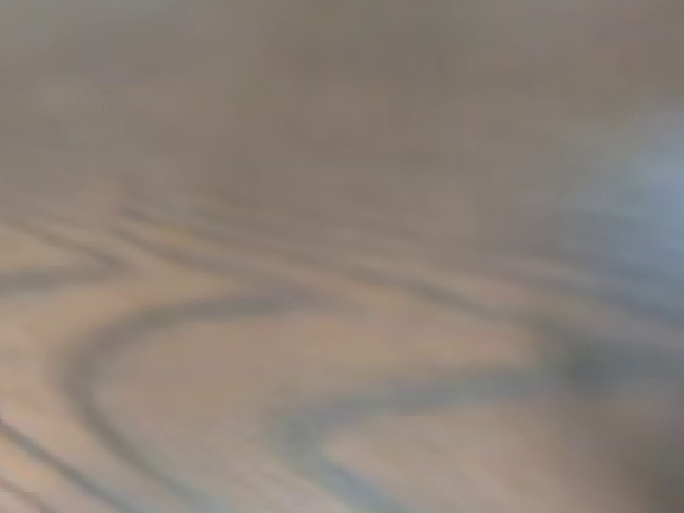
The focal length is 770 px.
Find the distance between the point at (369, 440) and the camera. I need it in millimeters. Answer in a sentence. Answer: The distance between the lens and the point at (369, 440) is 240 millimeters.
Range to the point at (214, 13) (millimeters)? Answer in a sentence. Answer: From the viewpoint of this photo, the point at (214, 13) is 368 millimeters away.
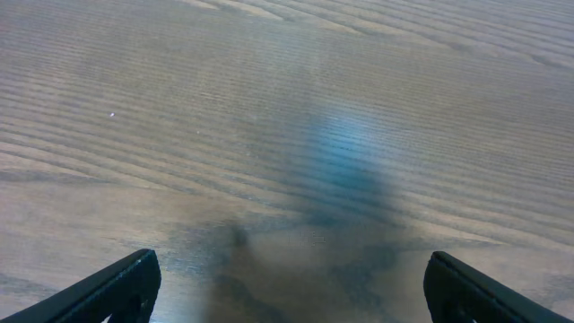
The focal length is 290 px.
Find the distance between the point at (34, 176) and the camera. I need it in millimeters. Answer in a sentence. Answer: The distance between the lens and the point at (34, 176) is 182 millimeters.
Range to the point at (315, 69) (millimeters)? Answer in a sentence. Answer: From the viewpoint of this photo, the point at (315, 69) is 242 millimeters away.
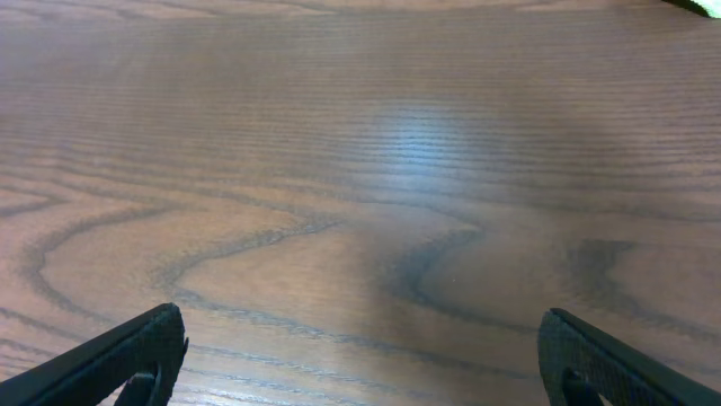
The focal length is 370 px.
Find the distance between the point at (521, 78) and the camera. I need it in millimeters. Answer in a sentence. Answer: The distance between the lens and the point at (521, 78) is 245 millimeters.
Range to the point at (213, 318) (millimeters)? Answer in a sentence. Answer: From the viewpoint of this photo, the point at (213, 318) is 201 millimeters away.
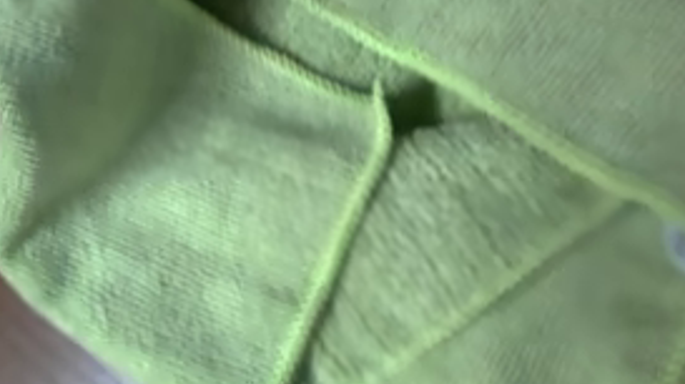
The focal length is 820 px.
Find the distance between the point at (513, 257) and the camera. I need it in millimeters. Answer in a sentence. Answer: The distance between the lens and the point at (513, 257) is 197 millimeters.
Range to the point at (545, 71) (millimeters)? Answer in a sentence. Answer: From the viewpoint of this photo, the point at (545, 71) is 196 millimeters away.
